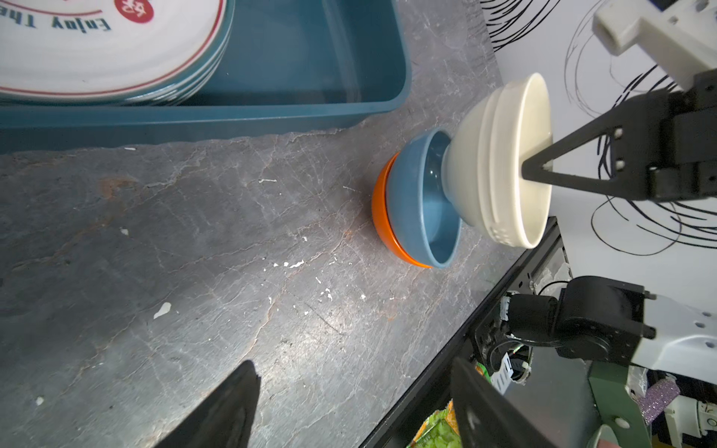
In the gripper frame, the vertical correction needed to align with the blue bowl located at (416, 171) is 3.9 cm up.
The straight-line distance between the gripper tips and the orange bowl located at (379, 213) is 14.9 cm.
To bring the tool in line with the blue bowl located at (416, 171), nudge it right.
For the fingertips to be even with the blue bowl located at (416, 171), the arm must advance 12.3 cm.
